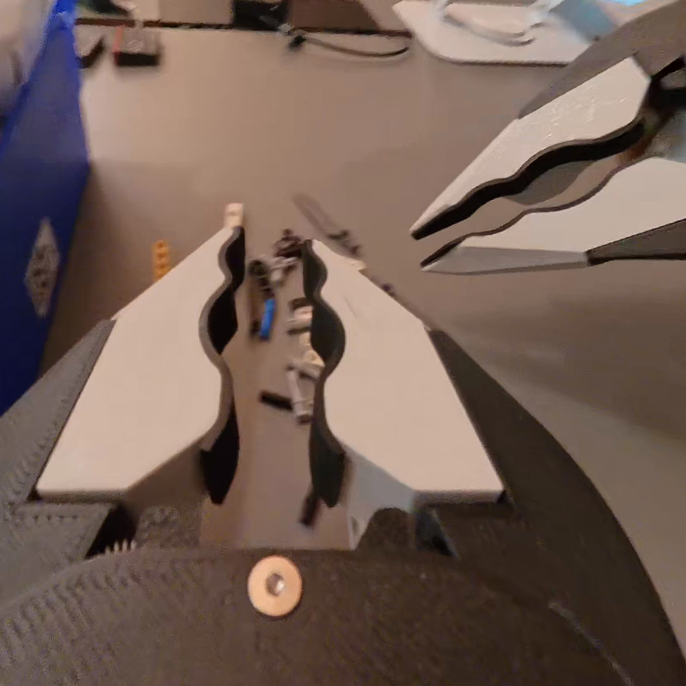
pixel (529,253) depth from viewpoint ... 7.2 inches.
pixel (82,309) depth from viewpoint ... 8.6 inches.
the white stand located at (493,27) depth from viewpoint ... 20.1 inches.
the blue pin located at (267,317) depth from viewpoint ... 9.2 inches.
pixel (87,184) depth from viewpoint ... 10.4 inches.
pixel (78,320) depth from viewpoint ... 8.5 inches.
